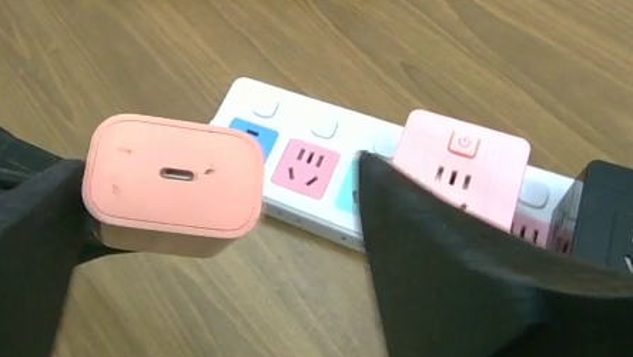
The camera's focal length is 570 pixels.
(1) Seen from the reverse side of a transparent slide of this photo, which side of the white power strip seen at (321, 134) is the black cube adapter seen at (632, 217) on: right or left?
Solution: left
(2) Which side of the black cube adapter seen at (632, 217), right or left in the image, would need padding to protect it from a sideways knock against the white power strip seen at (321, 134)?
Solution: left
